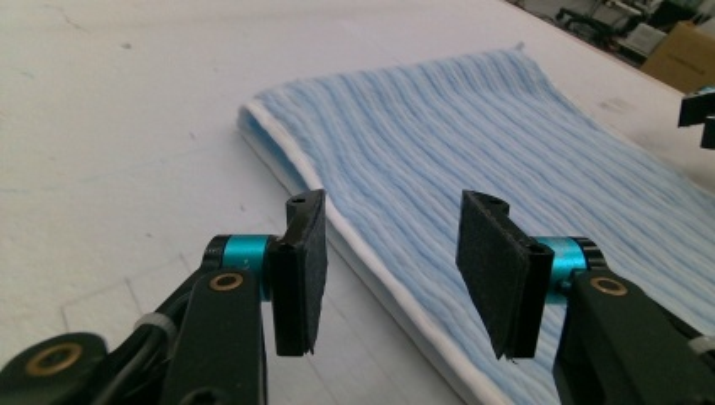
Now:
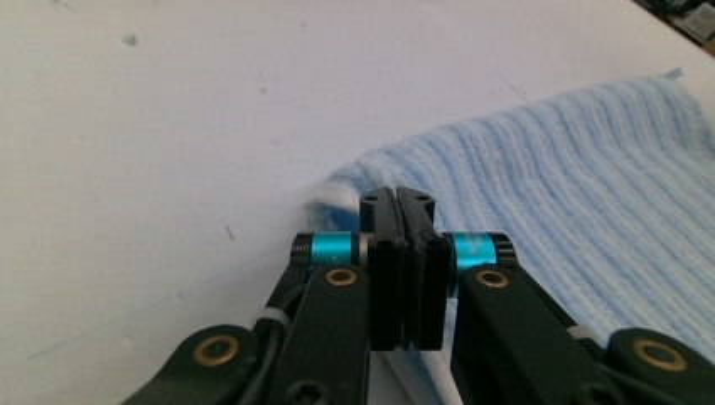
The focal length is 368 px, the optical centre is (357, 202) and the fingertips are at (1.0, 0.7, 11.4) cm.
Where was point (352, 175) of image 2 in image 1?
[267, 99]
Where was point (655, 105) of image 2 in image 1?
[502, 65]
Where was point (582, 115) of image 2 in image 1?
[442, 71]
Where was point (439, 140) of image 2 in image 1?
[329, 81]
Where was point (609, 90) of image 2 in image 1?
[467, 57]
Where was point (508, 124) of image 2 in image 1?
[379, 72]
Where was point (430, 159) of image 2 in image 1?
[321, 92]
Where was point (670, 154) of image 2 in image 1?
[517, 96]
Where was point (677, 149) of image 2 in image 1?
[523, 93]
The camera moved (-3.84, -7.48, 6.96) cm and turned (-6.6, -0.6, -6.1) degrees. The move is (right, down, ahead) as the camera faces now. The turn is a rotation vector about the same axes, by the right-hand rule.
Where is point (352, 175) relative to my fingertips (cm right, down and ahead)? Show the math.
Same point in image 1: (267, 99)
Lens distortion: small
Without the rotation = (267, 99) rotated by (6.6, 0.6, 6.1) degrees = (282, 43)
Shift in y = 43 - 175 = -132 px
Pixels from centre = 43 - 202 = -159 px
Depth = (focal length * move down - pixels from centre * move ahead) / shift = (368 * (-7.48) - (-159) * 6.96) / (-132) = (-2752.64 - (-1106.64)) / (-132) = -1646 / (-132) = 12.5 cm
Right of the camera = (x - centre x) * depth / focal length = (352 - 357) * 12.5 / 368 = -0.2 cm
Down from the camera = (y - centre y) * depth / focal length = (175 - 202) * 12.5 / 368 = -0.9 cm
Offset = (right, down, depth) - fingertips = (-0.2, -0.9, 12.5) - (1.0, 0.7, 11.4) = (-1.2, -1.6, 1.1) cm
If I closed now, would that point be between the fingertips? maybe
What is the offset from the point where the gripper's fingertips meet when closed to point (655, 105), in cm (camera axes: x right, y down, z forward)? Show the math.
Same point in image 1: (502, 65)
Lens distortion: small
Without the rotation = (502, 65) rotated by (6.6, 0.6, 6.1) degrees = (531, 31)
Shift in x = 531 - 655 = -124 px
Pixels from centre = 531 - 357 = 174 px
Depth = (focal length * move right - pixels from centre * move ahead) / shift = (368 * (-3.84) - 174 * 6.96) / (-124) = (-1413.12 - 1211.04) / (-124) = -2624.16 / (-124) = 21.2 cm
Right of the camera ~ 17.4 cm
Down from the camera ~ -5.6 cm
Offset = (right, down, depth) - fingertips = (17.4, -5.6, 21.2) - (1.0, 0.7, 11.4) = (16.4, -6.3, 9.8) cm
If I closed now, would that point be between the fingertips? no
